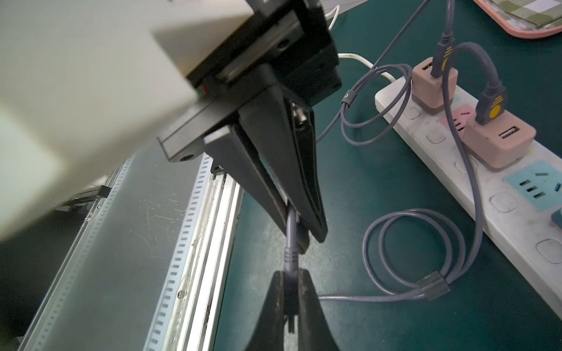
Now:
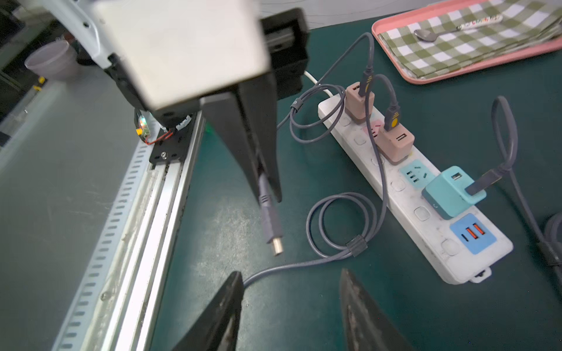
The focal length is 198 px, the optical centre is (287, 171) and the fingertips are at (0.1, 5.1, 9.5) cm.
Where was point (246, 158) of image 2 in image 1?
[266, 196]
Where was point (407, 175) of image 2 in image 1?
[521, 187]
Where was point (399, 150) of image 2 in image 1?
[504, 152]
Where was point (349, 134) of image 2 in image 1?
[419, 129]
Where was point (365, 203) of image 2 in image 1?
[445, 226]
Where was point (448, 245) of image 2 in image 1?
out of view
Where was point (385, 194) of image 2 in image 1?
[480, 216]
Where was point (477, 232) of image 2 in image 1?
out of view
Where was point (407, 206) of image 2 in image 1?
[523, 238]
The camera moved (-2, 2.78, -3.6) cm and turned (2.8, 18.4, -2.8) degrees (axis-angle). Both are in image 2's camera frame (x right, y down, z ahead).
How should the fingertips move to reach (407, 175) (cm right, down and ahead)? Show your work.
Same point in image 1: (521, 187)
Lens distortion: small
Corrected for the turn = (521, 187) rotated by (-2.8, -18.4, 2.8) degrees = (408, 199)
Disparity in y = 199 - 175 = 24 px
Pixels from centre = 199 - 171 = 28 px
Depth = (focal length * move down - pixels from centre * move ahead) / disparity = (198 * 2.78 - 28 * (-3.6)) / 24 = (550.44 - (-100.8)) / 24 = 651.24 / 24 = 27.1 cm
Right of the camera = (x - centre x) * depth / focal length = (407 - 287) * 27.1 / 198 = 16.4 cm
Down from the camera = (y - centre y) * depth / focal length = (175 - 171) * 27.1 / 198 = 0.5 cm
Offset = (right, down, depth) - fingertips = (16.4, 0.5, 27.1) - (0.1, 5.1, 9.5) = (16.3, -4.6, 17.6) cm
Between the fingers? no
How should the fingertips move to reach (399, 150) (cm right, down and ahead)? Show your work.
Same point in image 1: (504, 152)
Lens distortion: small
Corrected for the turn = (504, 152) rotated by (-2.8, -18.4, 2.8) degrees = (398, 172)
Disparity in y = 172 - 150 = 22 px
Pixels from centre = 172 - 171 = 1 px
Depth = (focal length * move down - pixels from centre * move ahead) / disparity = (198 * 2.78 - 1 * (-3.6)) / 22 = (550.44 - (-3.6)) / 22 = 554.04 / 22 = 25.2 cm
Right of the camera: about 14.2 cm
Down from the camera: about -2.5 cm
Offset = (right, down, depth) - fingertips = (14.2, -2.5, 25.2) - (0.1, 5.1, 9.5) = (14.1, -7.6, 15.7) cm
Between the fingers? no
